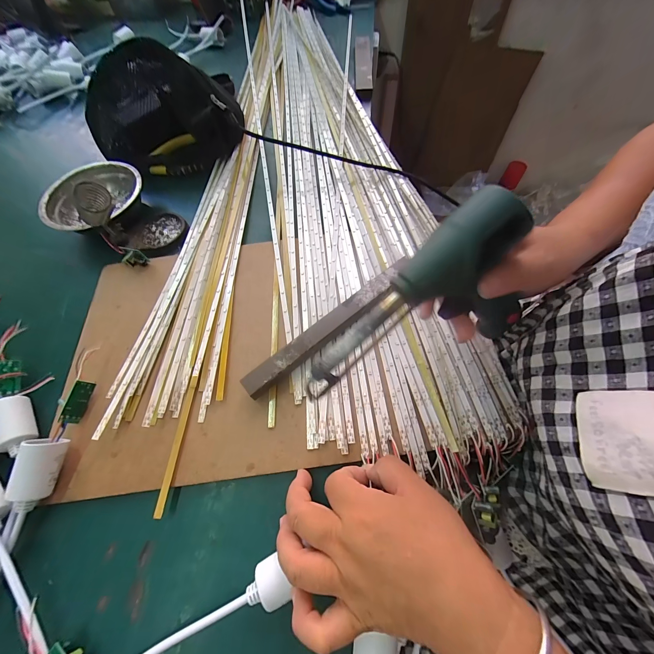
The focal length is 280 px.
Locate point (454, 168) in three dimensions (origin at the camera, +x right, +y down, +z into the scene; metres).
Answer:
(0.519, -0.645, 1.144)

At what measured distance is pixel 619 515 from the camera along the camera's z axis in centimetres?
14.9

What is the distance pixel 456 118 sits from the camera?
3.025ft

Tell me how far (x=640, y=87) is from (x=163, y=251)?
3.923 feet

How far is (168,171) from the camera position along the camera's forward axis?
0.424 meters

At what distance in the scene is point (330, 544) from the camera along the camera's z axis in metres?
0.180

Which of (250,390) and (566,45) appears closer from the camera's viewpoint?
(250,390)

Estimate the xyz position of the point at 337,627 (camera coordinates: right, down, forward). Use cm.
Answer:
(0.6, 17.7, 16.5)

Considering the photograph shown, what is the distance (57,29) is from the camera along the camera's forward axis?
64.1 cm

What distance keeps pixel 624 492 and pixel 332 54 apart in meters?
0.702

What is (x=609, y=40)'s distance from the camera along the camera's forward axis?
2.154 ft

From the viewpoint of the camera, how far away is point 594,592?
223mm

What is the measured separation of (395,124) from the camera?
35.50 inches

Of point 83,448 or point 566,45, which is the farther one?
point 566,45

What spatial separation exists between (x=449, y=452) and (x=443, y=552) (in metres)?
0.097

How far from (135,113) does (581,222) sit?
0.564 metres

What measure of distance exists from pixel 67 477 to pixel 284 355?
214 millimetres

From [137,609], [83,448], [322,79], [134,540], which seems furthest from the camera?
[322,79]

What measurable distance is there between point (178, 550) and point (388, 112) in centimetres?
109.2

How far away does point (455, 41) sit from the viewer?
67.8cm

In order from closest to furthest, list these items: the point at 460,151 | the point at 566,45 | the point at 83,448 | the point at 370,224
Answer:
1. the point at 83,448
2. the point at 370,224
3. the point at 566,45
4. the point at 460,151

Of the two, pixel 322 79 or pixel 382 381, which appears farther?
pixel 322 79

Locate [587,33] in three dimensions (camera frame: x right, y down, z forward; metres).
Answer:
(0.607, -0.685, 0.653)
